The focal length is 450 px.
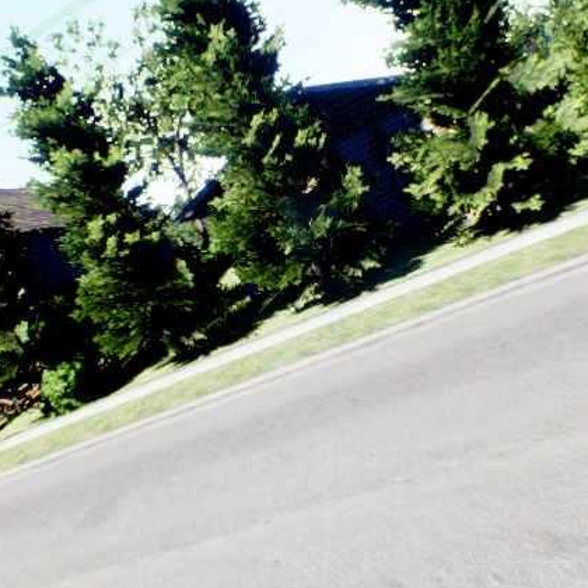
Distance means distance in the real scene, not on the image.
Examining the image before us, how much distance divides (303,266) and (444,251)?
14.8ft

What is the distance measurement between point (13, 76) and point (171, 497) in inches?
498

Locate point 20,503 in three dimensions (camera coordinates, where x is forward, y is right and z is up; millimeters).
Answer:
(9169, -5404, -4130)

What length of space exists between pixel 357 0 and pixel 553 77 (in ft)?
18.0

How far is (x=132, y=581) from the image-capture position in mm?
5120

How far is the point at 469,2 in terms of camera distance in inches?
419

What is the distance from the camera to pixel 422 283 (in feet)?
35.5

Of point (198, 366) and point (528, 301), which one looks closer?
point (528, 301)

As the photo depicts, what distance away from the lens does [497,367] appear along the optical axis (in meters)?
5.85

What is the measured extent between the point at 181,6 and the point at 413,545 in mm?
12795

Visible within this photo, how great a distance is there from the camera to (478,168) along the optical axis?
11545mm

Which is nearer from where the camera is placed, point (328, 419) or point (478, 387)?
point (478, 387)

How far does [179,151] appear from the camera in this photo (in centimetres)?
3731

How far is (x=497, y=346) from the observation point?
21.0ft

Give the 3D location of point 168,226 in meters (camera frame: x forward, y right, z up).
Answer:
(78.91, -21.81, 12.00)

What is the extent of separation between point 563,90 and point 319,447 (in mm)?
10547

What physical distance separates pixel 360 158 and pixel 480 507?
45.7 feet

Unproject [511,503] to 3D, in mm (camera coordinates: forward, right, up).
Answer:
(3747, 1832, -1751)

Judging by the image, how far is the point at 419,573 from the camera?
3.54m

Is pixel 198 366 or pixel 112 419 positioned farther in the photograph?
pixel 198 366

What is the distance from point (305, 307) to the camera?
47.6ft

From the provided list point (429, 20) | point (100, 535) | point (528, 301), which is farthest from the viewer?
point (429, 20)

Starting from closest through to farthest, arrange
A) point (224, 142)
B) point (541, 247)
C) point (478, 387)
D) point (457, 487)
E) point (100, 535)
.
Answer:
point (457, 487), point (478, 387), point (100, 535), point (541, 247), point (224, 142)
